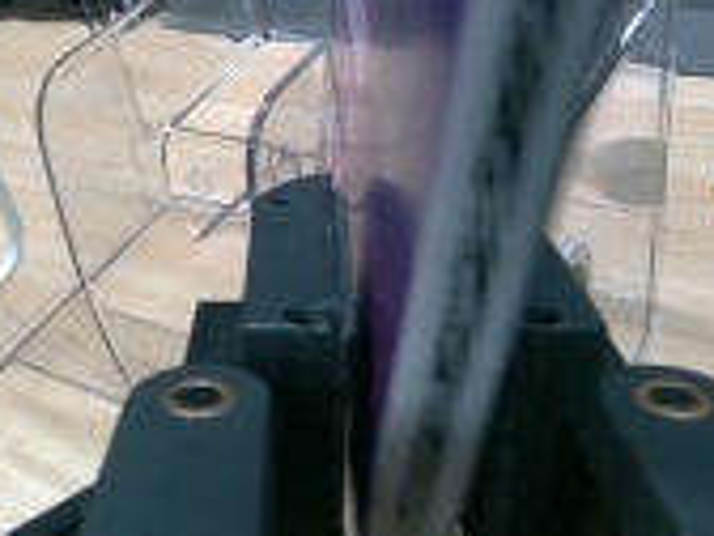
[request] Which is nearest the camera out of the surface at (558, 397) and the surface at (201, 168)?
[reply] surface at (558, 397)
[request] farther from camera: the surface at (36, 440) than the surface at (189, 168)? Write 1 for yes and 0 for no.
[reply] 0
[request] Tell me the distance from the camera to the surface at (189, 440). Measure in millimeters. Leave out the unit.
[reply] 66
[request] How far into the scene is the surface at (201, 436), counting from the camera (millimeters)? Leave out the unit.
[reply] 67
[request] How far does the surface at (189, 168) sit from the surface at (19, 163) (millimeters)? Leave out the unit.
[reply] 90
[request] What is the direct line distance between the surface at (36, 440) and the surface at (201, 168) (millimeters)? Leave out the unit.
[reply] 158
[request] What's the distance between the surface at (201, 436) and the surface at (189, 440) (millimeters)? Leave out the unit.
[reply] 1
